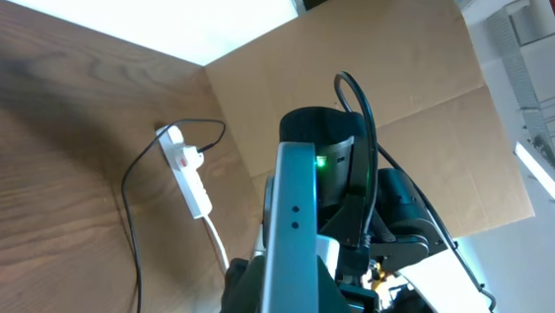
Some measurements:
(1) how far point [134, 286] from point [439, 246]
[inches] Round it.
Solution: 16 inches
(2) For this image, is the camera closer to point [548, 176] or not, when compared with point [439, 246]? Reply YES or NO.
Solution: NO
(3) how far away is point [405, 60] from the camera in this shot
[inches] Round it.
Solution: 37 inches
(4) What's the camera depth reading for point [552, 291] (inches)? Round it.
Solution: 132 inches
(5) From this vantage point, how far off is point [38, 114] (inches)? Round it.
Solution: 17 inches
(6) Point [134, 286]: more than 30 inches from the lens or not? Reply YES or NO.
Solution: NO
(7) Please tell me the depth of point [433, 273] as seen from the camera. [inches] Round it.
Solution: 12 inches
